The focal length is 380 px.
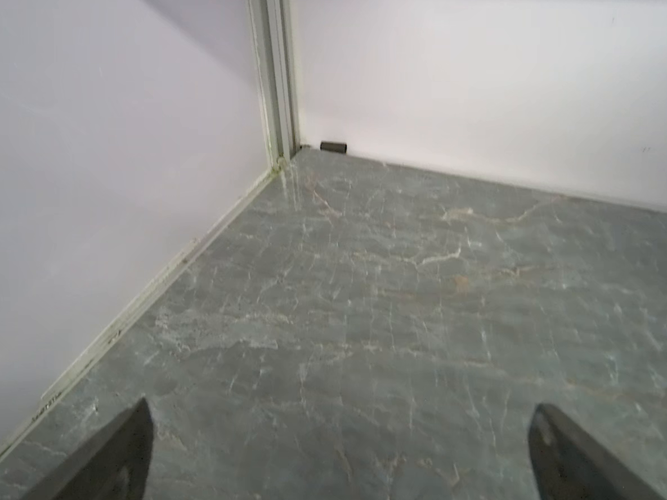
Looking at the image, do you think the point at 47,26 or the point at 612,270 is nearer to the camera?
the point at 47,26

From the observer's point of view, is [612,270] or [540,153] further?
[540,153]

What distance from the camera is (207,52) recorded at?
1.175 ft

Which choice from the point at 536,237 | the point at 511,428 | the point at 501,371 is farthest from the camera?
the point at 536,237

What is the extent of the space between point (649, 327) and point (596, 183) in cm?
18.5

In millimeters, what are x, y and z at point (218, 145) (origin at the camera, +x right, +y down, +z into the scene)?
(-124, -107, 400)

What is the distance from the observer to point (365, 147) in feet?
1.603

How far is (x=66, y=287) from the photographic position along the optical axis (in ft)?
0.905

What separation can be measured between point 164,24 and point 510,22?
1.042 feet

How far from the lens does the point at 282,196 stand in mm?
406

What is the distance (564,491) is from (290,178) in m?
0.383

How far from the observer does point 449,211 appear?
1.230 feet

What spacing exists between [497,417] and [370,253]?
151 mm

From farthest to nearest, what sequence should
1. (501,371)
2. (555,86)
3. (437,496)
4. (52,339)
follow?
(555,86)
(52,339)
(501,371)
(437,496)

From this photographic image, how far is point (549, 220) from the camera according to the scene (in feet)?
1.188

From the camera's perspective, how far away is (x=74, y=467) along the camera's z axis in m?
0.074

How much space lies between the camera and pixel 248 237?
1.178 ft

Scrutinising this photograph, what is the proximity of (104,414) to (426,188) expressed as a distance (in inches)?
13.08

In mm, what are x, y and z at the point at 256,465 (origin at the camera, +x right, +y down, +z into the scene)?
(-42, 109, 218)

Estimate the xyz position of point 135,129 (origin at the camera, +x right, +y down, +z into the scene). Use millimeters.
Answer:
(-161, -93, 299)

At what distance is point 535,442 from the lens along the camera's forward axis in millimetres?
97

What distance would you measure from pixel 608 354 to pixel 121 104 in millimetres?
385
